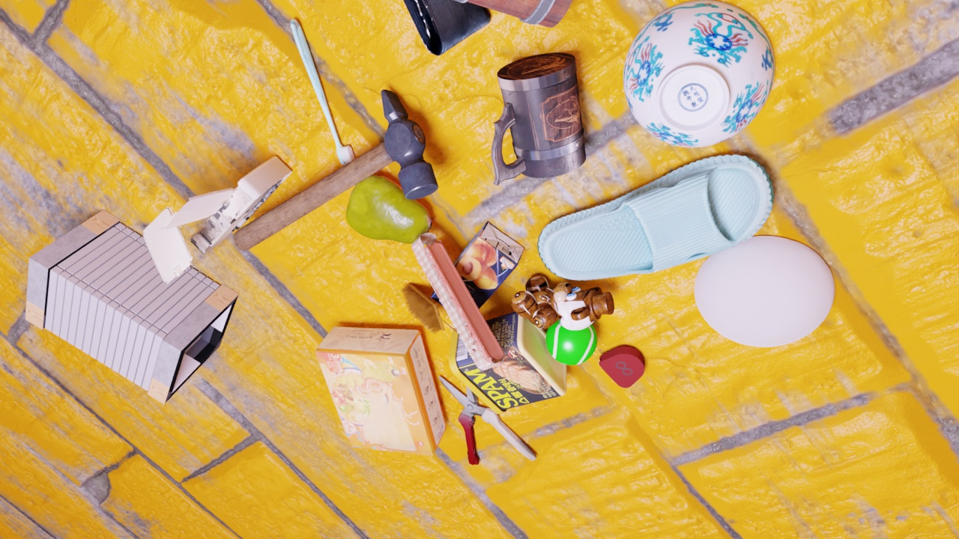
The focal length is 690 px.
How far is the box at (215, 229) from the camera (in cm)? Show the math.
Edges: (152, 260), (278, 157)
Real size parallel to the image plane ≈ 20.5 cm
Apparent size = √((278 - 152)² + (260 - 157)²) = 163 px
Depth = focal length × real size / apparent size = 690 × 20.5 / 163 = 86.8 cm
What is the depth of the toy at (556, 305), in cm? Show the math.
Edges: (517, 292), (611, 313)
Real size parallel to the image plane ≈ 11.8 cm
Apparent size = √((611 - 517)² + (313 - 292)²) = 96 px
Depth = focal length × real size / apparent size = 690 × 11.8 / 96 = 84.8 cm
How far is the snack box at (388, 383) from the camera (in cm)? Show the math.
Edges: (334, 327), (432, 454)
Real size parallel to the image plane ≈ 24.0 cm
Apparent size = √((432 - 334)² + (454 - 327)²) = 160 px
Depth = focal length × real size / apparent size = 690 × 24.0 / 160 = 103.5 cm
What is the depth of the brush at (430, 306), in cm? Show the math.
Edges: (409, 282), (437, 331)
Real size parallel to the image plane ≈ 7.5 cm
Apparent size = √((437 - 409)² + (331 - 282)²) = 56 px
Depth = focal length × real size / apparent size = 690 × 7.5 / 56 = 92.4 cm
